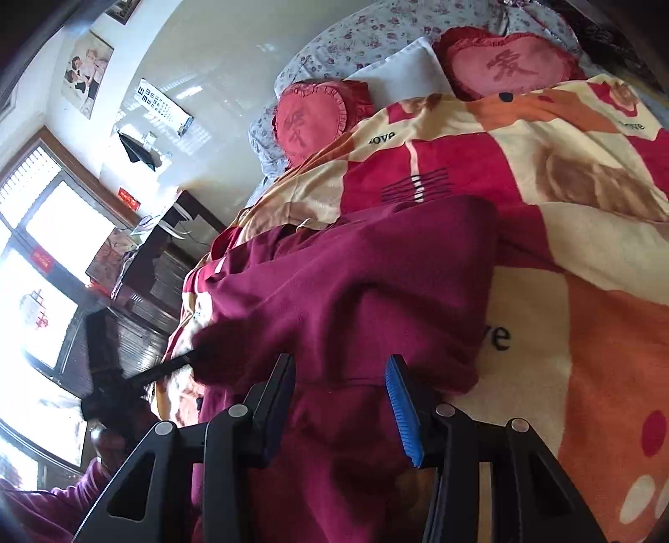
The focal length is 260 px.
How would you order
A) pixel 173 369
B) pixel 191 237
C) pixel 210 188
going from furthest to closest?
1. pixel 191 237
2. pixel 210 188
3. pixel 173 369

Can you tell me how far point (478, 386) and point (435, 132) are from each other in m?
0.374

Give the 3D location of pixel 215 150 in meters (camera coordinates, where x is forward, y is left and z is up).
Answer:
(1.296, 0.753, 0.904)

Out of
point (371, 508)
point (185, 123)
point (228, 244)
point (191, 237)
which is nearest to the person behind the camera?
point (371, 508)

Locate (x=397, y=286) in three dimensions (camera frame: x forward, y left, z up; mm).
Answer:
(167, -40, 6)

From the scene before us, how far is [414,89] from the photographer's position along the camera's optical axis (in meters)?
0.484

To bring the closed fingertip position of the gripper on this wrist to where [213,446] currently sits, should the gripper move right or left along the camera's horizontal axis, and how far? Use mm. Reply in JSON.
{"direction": "left", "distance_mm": 35}

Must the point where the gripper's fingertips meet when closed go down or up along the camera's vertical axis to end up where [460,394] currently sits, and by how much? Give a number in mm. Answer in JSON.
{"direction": "down", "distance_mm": 26}

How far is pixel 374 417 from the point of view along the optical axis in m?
0.168

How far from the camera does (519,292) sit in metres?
0.150

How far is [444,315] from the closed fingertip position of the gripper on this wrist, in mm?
72

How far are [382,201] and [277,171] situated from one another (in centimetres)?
77.4

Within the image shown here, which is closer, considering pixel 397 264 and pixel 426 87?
pixel 397 264

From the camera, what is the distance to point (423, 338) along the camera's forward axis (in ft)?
0.476

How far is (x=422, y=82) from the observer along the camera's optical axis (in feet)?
1.546

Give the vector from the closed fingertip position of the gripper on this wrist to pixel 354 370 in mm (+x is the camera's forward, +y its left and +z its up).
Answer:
(51, -12, -17)

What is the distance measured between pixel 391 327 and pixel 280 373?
0.278 feet

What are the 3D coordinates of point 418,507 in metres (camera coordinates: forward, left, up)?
(0.125, -0.056, -0.146)

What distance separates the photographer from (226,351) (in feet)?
0.818

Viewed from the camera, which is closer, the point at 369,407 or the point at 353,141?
the point at 369,407

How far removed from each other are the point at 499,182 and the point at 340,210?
24.7 cm

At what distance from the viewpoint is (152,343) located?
203.0 cm

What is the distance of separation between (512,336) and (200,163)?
1.852 metres

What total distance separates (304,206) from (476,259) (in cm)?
35.0

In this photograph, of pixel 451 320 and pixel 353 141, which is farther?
pixel 353 141

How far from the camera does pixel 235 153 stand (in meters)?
1.306

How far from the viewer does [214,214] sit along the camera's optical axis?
179.6 cm
